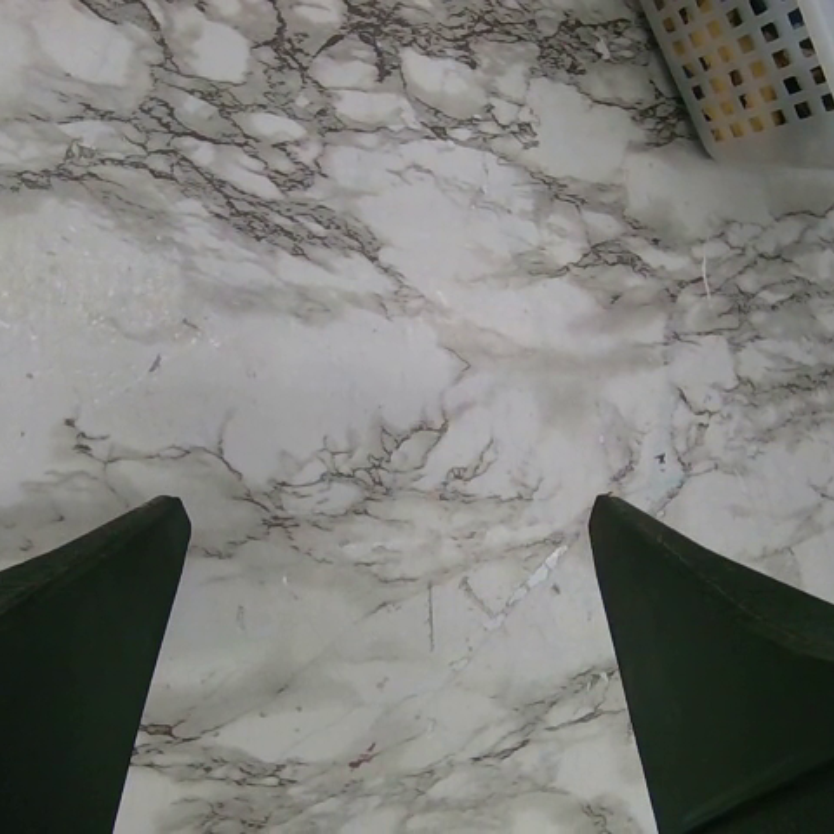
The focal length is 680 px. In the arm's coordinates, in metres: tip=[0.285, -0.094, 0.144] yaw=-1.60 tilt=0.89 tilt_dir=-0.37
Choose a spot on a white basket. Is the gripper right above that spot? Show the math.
White basket: at (767, 70)
Where the gripper would land: (275, 456)
Gap right in the picture: about 0.176 m
Gap up in the picture: about 0.149 m
Picture right, in the arm's axes = (cos(yaw), sin(yaw)) = (cos(-1.60), sin(-1.60)) = (-0.029, -1.000)
Picture up, in the arm's axes = (-sin(yaw), cos(yaw)) = (1.000, -0.029)
Move = gap right * picture right + gap up * picture up = 0.176 * (-0.029, -1.000) + 0.149 * (1.000, -0.029) = (0.144, -0.180) m
New position = tip + move = (0.285, -0.094) + (0.144, -0.180) = (0.429, -0.274) m
Distance to move = sqrt(0.144^2 + (-0.180)^2) = 0.231 m
Lined up (within 0.02 m)? 0.231 >= 0.02, so no
